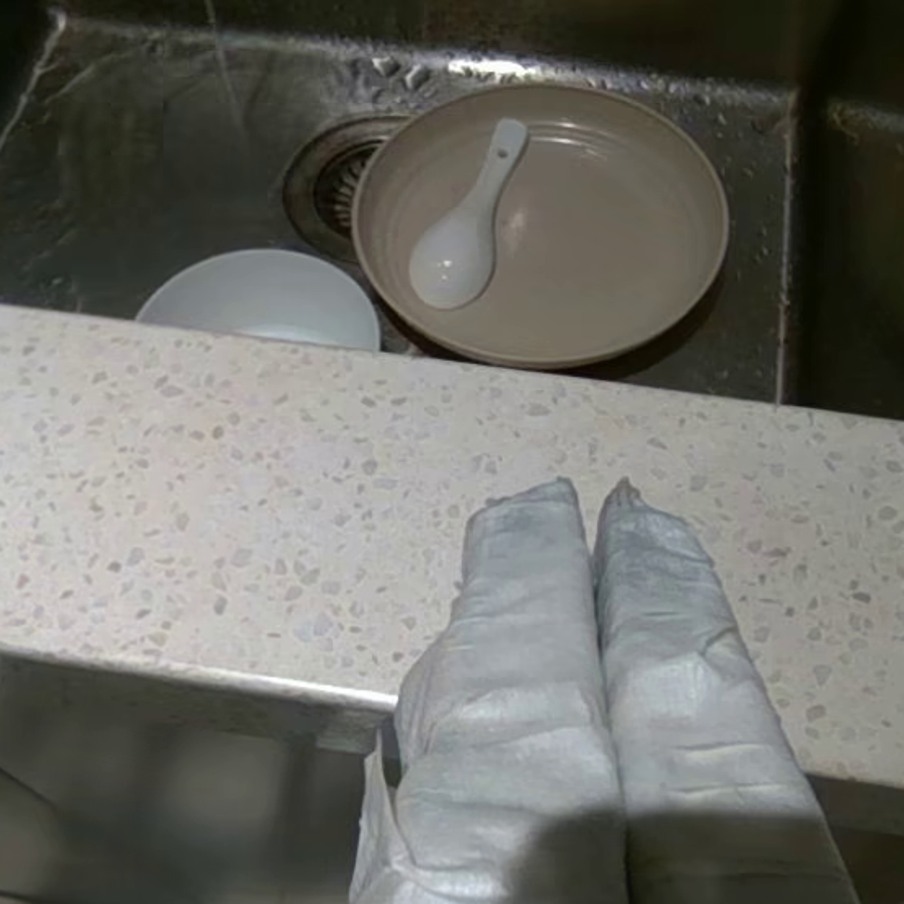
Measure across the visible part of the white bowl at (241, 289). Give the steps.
Real size ≈ 10.8 cm
Opposite edges: (167, 280), (372, 306)
Size in the image = √((372 - 167)² + (306 - 280)²) = 207 px
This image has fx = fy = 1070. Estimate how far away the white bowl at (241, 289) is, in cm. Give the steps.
Distance = focal length × real size / size in the image = 1070 × 10.8 / 207 = 55.8 cm
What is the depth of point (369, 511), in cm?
27.8
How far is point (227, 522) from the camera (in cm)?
27.6
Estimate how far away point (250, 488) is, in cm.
28.1
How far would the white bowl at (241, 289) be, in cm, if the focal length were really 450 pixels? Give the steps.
Distance = focal length × real size / size in the image = 450 × 10.8 / 207 = 23.5 cm
